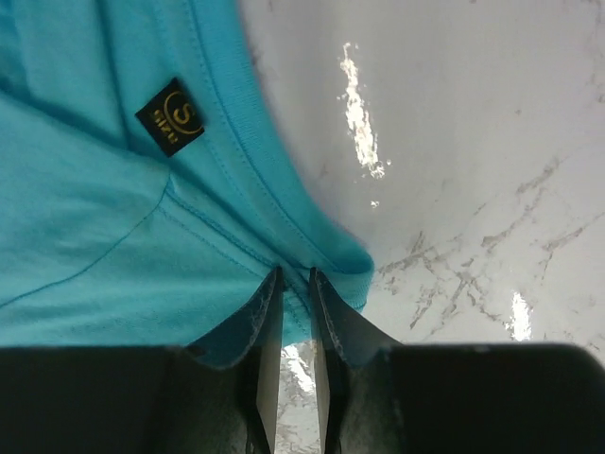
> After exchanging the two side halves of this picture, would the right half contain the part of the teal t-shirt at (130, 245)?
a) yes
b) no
a)
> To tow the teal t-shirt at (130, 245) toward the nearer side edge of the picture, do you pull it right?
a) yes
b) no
b)
